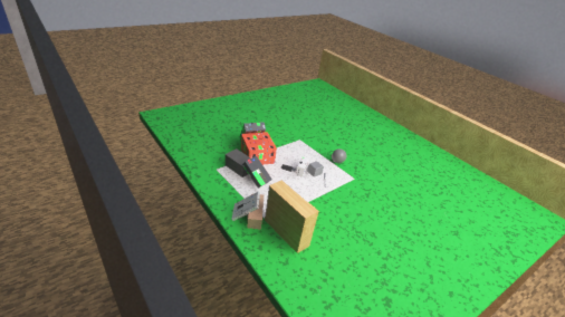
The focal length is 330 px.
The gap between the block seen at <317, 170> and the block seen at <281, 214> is 18.7 cm.
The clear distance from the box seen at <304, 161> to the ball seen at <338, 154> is 8.1 cm.
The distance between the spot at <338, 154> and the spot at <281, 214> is 33.9 cm.
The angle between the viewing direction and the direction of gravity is 55 degrees.
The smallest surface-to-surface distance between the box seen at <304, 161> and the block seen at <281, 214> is 16.7 cm.
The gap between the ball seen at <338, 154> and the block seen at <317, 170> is 6.3 cm.
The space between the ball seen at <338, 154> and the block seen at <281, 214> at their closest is 28.2 cm.
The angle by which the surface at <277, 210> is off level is 90 degrees.
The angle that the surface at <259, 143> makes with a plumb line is 90 degrees.
